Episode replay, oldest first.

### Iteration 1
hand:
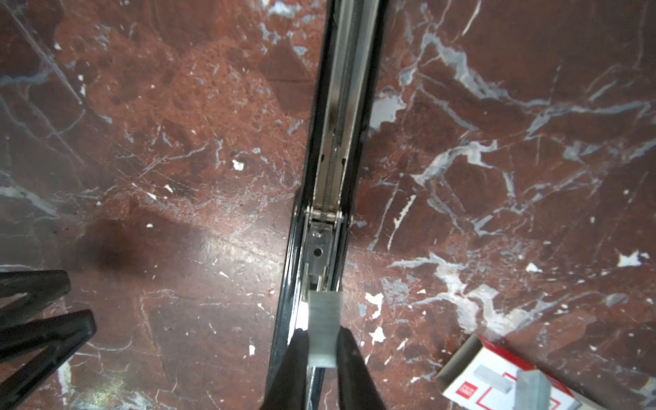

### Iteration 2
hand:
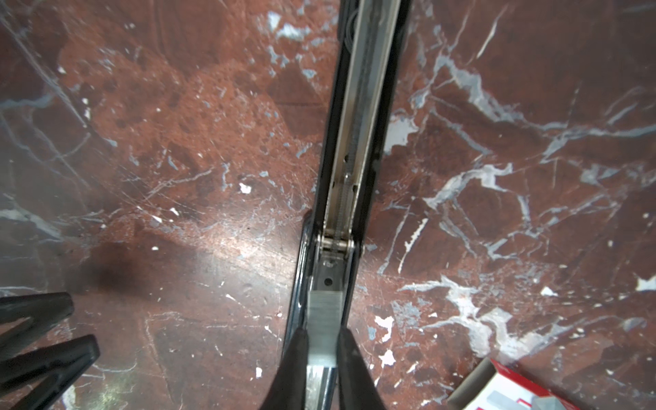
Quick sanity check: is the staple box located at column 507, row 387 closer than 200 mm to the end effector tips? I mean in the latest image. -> Yes.
